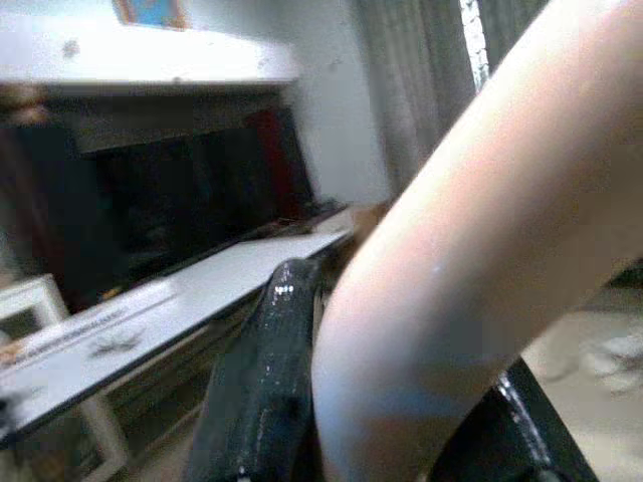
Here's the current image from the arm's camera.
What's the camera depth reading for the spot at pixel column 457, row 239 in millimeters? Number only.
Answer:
64
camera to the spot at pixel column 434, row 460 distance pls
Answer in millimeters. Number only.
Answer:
65
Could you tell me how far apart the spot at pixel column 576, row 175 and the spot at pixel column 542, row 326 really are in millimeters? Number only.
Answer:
27
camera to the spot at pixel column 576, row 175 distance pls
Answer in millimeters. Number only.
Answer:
56
